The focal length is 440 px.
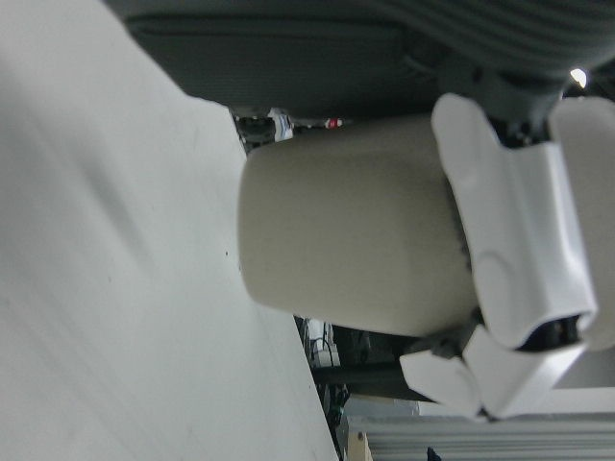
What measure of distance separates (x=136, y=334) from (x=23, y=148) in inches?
6.04

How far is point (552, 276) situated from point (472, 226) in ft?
0.051

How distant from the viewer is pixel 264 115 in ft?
0.492

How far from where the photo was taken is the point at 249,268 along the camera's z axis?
4.71 inches

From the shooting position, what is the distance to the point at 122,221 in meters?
0.325

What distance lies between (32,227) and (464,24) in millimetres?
253

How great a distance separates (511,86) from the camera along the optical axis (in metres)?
0.069

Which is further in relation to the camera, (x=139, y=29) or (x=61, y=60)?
(x=61, y=60)

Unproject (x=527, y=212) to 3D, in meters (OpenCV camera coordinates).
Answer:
(0.036, -0.003, 0.073)

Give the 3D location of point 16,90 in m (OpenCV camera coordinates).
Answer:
(-0.159, -0.075, 0.241)

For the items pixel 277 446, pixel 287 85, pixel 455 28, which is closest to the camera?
pixel 455 28

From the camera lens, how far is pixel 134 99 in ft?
1.164

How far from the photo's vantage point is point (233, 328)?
0.517 meters

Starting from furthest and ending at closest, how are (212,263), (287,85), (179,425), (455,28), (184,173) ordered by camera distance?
(212,263)
(184,173)
(179,425)
(287,85)
(455,28)

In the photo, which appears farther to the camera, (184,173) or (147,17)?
(184,173)

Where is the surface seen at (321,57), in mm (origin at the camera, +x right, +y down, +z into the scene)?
(2, -33, 84)

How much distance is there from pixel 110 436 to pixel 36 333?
0.318 ft

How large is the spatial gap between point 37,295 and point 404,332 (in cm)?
22.0

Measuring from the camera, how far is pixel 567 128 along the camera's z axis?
0.097m

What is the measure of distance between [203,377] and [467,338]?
381 millimetres

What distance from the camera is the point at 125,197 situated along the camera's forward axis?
0.331 m

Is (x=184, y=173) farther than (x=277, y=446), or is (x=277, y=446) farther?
(x=277, y=446)

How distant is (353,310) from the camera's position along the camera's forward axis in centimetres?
11.1
